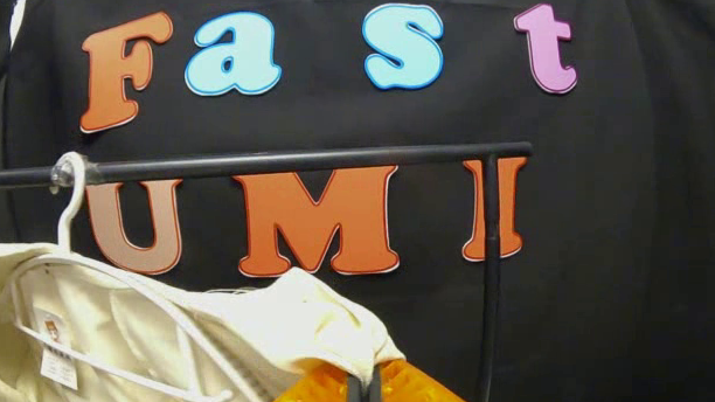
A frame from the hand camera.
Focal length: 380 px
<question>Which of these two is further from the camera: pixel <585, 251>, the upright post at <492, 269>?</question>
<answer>Pixel <585, 251>.</answer>
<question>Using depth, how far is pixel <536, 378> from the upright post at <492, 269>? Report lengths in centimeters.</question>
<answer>87.3 cm.</answer>
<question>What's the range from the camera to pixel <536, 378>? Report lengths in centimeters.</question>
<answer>95.3 cm.</answer>
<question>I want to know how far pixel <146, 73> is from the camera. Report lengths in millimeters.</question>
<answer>799 mm.</answer>
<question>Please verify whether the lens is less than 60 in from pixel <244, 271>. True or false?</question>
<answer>True.</answer>
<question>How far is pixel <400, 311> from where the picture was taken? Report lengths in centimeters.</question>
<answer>89.4 cm.</answer>
